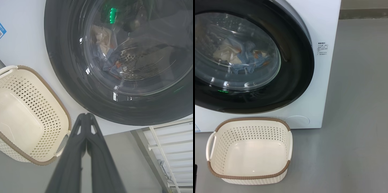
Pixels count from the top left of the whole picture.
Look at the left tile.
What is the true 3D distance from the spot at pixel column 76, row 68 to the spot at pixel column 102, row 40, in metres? 0.128 m
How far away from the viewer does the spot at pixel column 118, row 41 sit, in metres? 0.392 m
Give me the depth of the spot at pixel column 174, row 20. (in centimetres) 29.5 cm
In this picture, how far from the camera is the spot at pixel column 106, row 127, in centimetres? 52.2 cm
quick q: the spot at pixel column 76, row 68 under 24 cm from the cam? nope
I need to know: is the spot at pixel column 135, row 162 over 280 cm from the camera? nope
